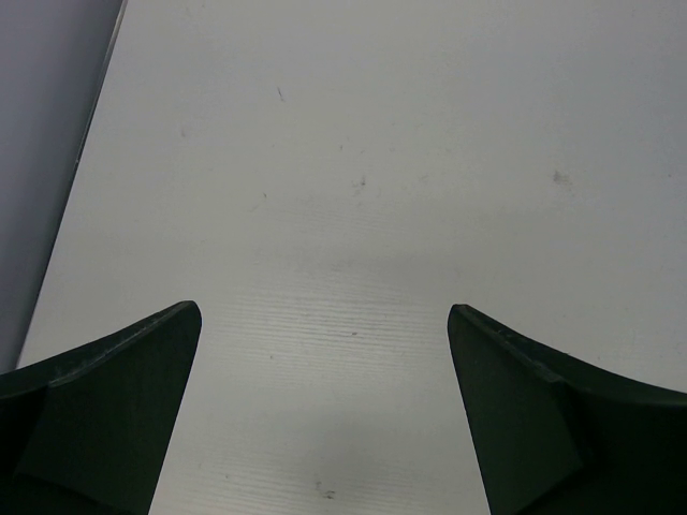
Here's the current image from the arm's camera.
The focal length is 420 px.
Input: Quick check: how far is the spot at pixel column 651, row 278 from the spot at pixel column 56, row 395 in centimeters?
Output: 45.0 cm.
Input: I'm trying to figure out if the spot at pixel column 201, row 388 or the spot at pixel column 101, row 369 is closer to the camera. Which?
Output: The spot at pixel column 101, row 369.
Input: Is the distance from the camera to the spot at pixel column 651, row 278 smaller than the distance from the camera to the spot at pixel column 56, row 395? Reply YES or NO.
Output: NO.
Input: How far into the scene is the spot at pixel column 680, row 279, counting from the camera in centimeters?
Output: 37.5 cm.
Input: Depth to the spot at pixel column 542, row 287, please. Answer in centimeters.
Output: 37.6 cm.
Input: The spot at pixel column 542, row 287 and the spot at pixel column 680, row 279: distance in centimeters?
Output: 12.5 cm.
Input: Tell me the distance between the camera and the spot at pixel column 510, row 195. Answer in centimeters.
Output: 40.2 cm.
